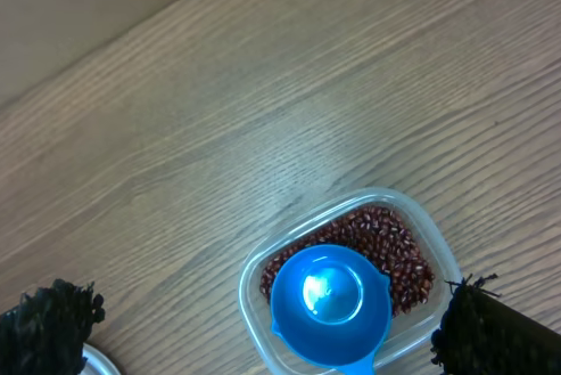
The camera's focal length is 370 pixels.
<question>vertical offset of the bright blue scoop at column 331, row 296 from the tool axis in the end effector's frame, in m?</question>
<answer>Down 0.153 m</answer>
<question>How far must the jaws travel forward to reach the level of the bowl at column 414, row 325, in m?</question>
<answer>About 0.126 m</answer>
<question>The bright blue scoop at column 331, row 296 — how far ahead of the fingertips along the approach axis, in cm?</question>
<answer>About 16.2 cm</answer>
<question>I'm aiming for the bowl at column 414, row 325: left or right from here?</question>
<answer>Right</answer>
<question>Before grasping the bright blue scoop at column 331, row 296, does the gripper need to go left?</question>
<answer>Nope</answer>
